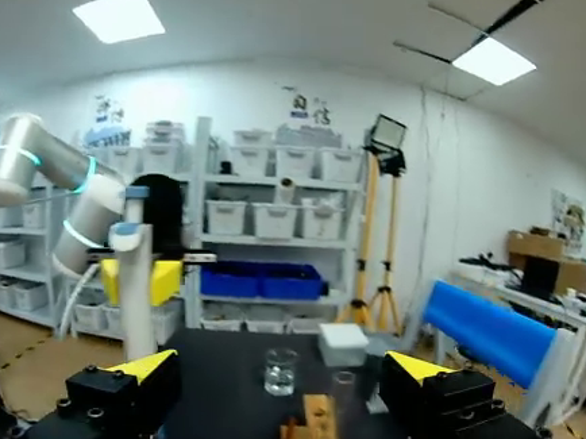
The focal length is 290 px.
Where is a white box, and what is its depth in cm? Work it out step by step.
Position in the image: (227, 215)
Endpoints: (208, 217), (243, 217)
Size in pixels = 243 - 208 = 35 px
Physical size ~ 24.7 cm
Distance from the camera = focal length * physical size / size in pixels = 290 * 24.7 / 35 = 204.7 cm
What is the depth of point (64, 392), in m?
1.263
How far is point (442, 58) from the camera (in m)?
1.748
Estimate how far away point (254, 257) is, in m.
2.520
